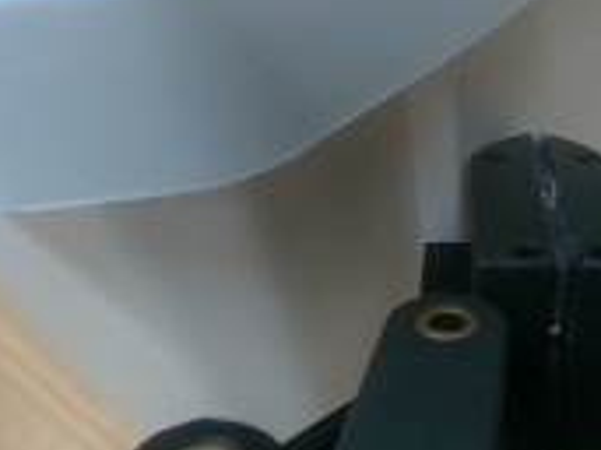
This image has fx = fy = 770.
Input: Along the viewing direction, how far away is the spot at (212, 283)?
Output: The spot at (212, 283) has a depth from the camera of 8.9 cm.
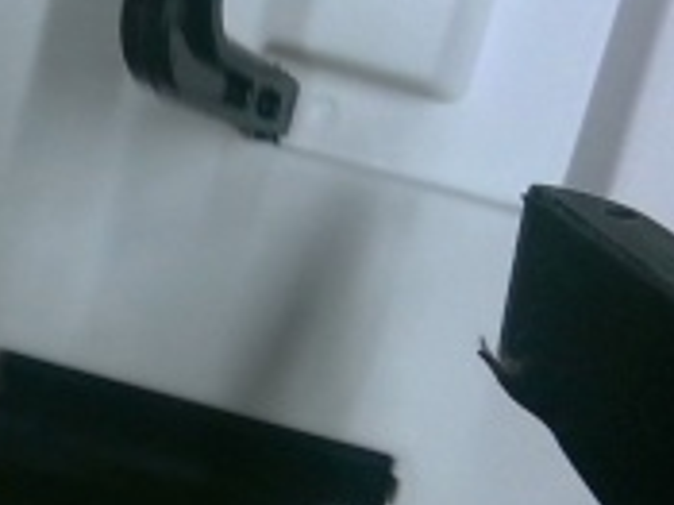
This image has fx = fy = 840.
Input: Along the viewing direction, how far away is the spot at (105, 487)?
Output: The spot at (105, 487) has a depth from the camera of 13.1 cm.
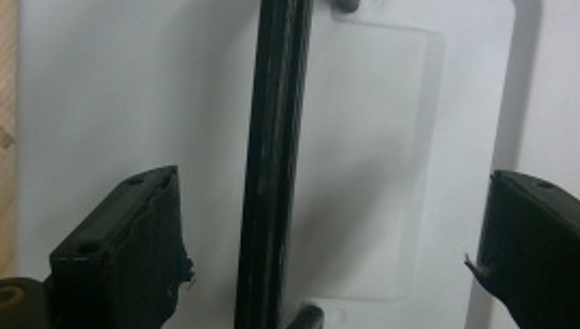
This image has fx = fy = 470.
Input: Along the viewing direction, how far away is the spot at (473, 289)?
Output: The spot at (473, 289) has a depth from the camera of 14.7 cm.
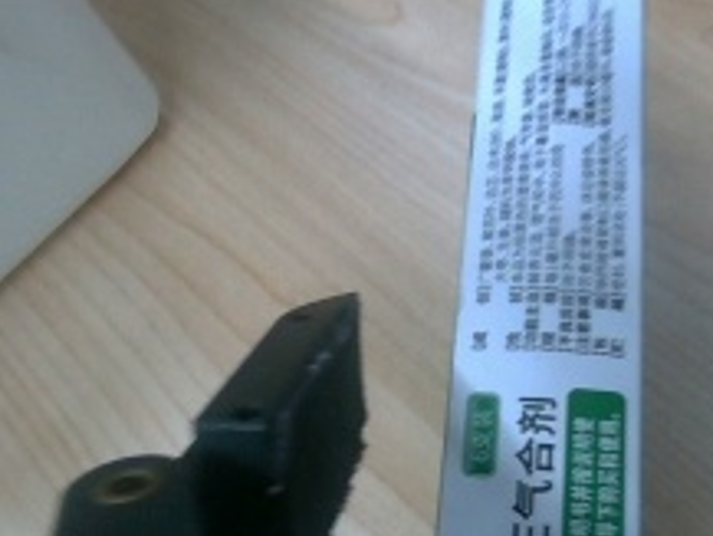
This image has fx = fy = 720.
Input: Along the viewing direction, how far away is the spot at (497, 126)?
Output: The spot at (497, 126) has a depth from the camera of 11.3 cm.
